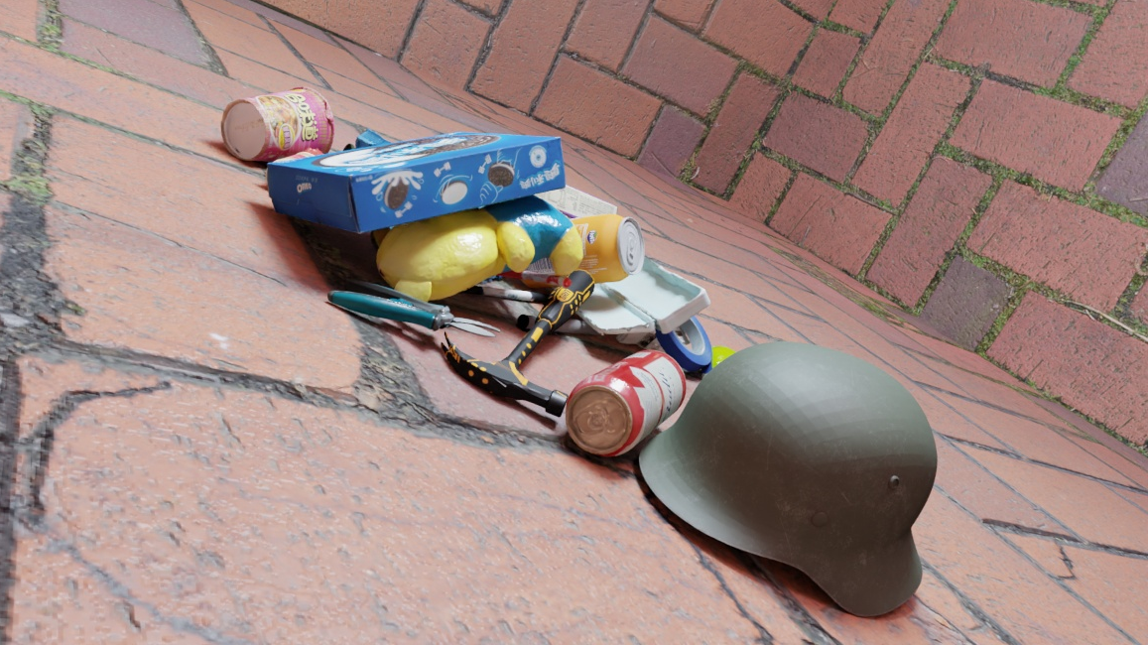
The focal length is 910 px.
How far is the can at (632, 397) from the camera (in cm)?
78.4
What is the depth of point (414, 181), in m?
0.886
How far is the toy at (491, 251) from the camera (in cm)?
91.0
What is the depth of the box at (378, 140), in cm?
106.3
